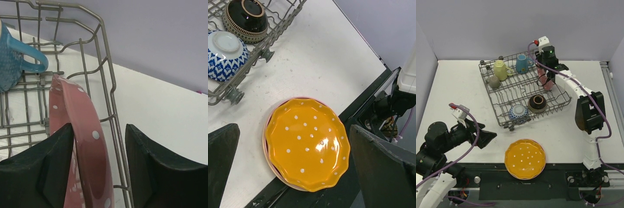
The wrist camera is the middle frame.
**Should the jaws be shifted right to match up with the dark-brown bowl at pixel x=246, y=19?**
no

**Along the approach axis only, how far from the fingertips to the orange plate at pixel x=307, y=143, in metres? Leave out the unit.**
0.111

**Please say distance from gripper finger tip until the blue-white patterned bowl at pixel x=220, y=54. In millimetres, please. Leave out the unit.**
277

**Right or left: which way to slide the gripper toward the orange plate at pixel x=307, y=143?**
right

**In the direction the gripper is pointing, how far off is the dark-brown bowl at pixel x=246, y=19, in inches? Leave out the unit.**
13.0

